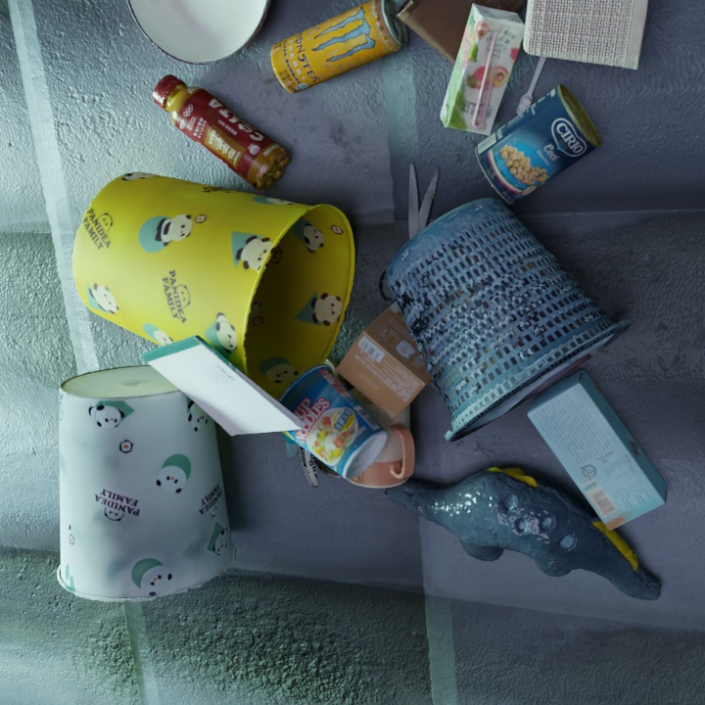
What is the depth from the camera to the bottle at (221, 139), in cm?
106.5
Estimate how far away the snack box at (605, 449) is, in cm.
102.8
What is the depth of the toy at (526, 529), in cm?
107.6
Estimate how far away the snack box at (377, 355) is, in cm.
104.6
